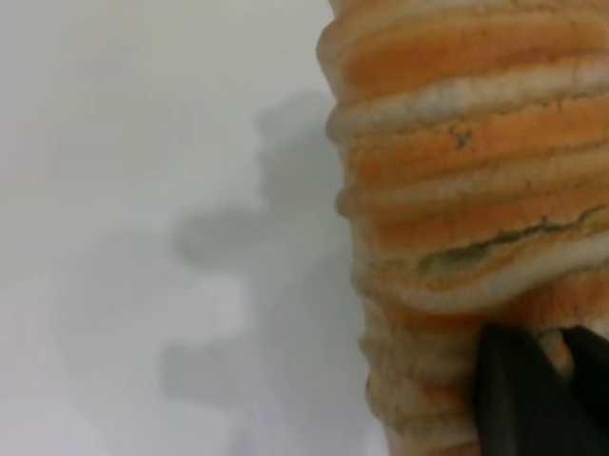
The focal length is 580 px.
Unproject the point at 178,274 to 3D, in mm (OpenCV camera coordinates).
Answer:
(-68, 20, 298)

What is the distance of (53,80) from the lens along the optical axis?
0.30 metres

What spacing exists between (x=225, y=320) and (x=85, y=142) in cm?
11.5

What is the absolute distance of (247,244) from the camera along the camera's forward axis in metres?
0.30

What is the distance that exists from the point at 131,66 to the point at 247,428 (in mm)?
195

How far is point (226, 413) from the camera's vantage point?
29.6cm

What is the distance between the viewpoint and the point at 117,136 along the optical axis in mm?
300

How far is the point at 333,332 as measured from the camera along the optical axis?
0.986ft

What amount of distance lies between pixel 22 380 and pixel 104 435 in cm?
4.9

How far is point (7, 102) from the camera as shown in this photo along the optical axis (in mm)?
298

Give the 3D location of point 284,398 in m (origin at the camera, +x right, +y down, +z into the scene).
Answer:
(-0.013, 0.084, 0.298)

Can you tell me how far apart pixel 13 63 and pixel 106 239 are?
10.2cm

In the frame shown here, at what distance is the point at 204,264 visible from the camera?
0.981 ft

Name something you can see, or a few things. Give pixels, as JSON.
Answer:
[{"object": "bread", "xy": [457, 171]}]

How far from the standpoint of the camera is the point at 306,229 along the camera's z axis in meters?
0.30
